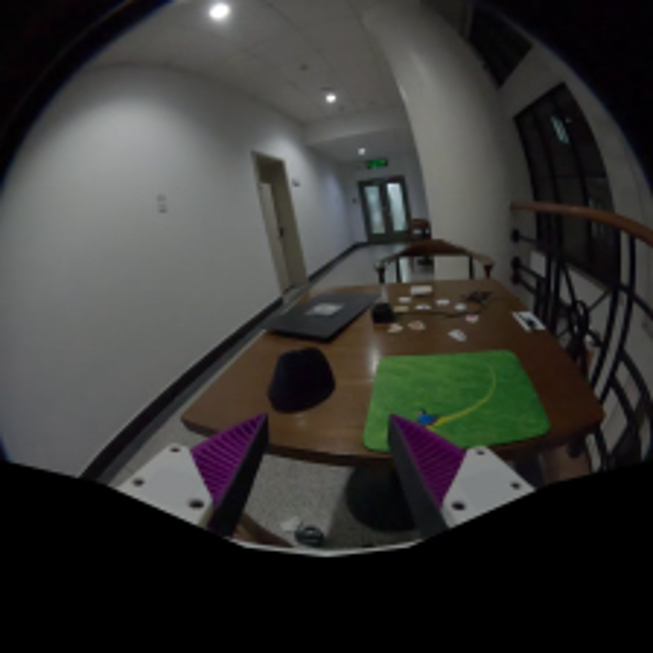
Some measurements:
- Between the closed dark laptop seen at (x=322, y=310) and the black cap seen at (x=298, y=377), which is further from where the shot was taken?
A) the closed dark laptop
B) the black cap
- A
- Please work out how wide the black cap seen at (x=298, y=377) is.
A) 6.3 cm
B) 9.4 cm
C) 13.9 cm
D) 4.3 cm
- B
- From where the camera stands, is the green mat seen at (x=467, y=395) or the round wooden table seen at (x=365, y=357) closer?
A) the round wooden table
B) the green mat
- B
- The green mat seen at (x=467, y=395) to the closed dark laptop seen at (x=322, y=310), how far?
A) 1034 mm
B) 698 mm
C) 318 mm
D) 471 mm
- D
